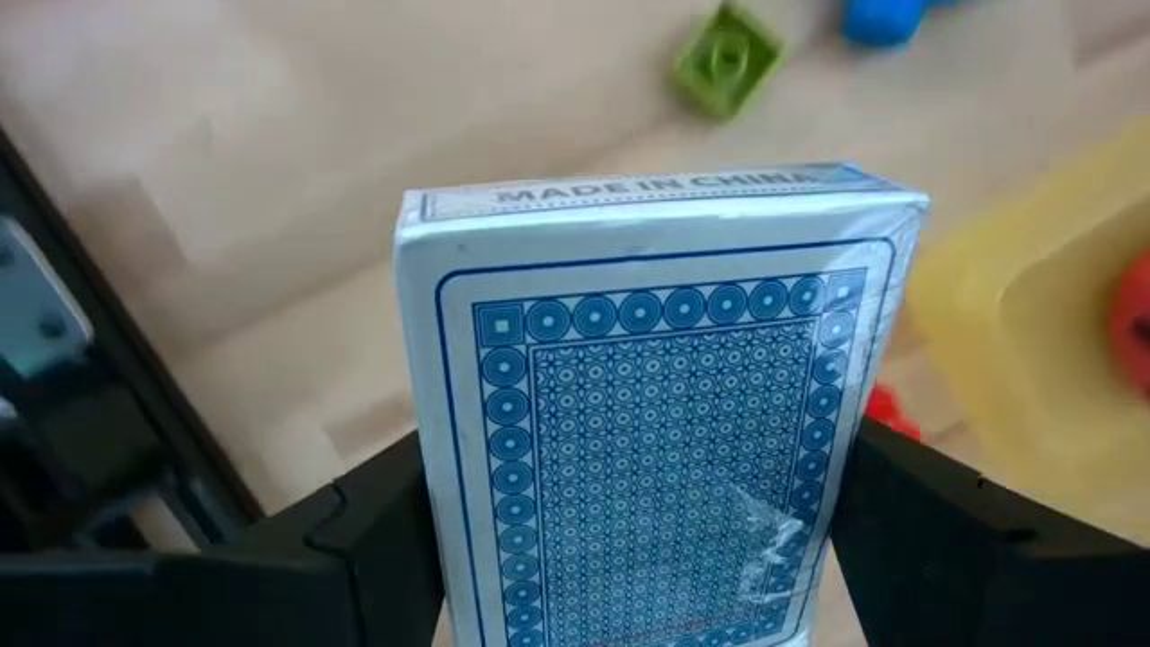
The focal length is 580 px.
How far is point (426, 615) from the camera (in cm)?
8.8
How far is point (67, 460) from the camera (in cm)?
18.7
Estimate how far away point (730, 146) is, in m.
0.244
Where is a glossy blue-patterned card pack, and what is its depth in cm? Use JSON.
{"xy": [656, 405], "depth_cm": 7.8}
